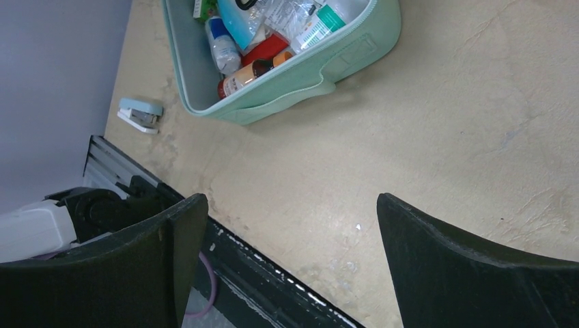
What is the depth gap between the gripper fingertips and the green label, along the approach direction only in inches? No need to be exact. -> 8
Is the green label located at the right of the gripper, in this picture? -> Yes
